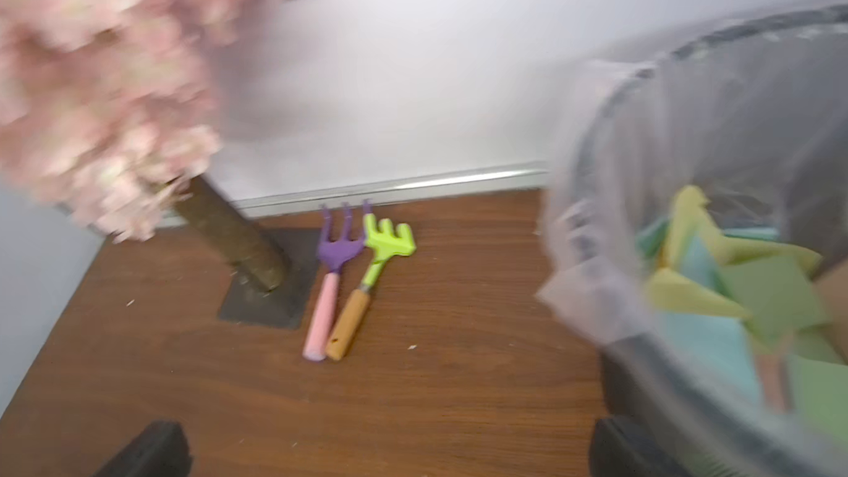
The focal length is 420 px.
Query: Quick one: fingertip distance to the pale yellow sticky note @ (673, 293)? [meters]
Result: 0.285
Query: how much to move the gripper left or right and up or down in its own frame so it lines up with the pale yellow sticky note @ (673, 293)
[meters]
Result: right 0.207; down 0.099
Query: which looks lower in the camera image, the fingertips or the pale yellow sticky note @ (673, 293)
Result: the fingertips
